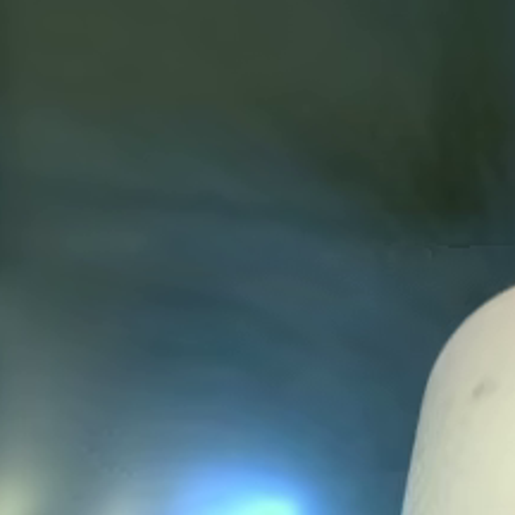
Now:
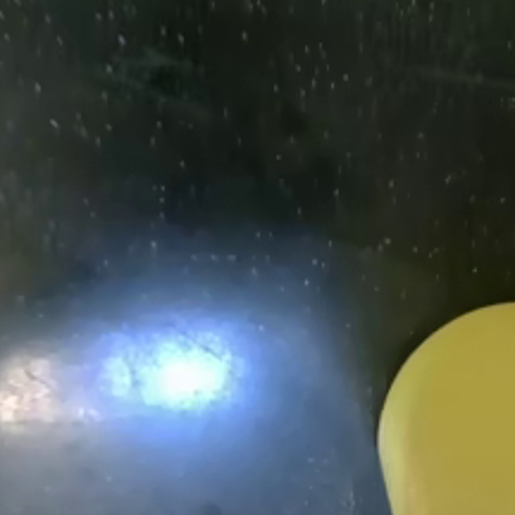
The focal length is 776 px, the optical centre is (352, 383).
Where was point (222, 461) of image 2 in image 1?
out of view
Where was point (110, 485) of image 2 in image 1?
out of view
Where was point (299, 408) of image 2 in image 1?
out of view
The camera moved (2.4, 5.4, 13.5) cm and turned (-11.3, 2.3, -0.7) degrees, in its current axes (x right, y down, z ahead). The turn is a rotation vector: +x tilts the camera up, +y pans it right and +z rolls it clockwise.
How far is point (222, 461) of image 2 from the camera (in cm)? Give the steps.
Same point in image 1: out of view, so can't triangulate
Depth by eye ≈ 16.8 cm
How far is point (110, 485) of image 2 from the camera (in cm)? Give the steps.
Same point in image 1: out of view, so can't triangulate
Depth by eye ≈ 16.3 cm
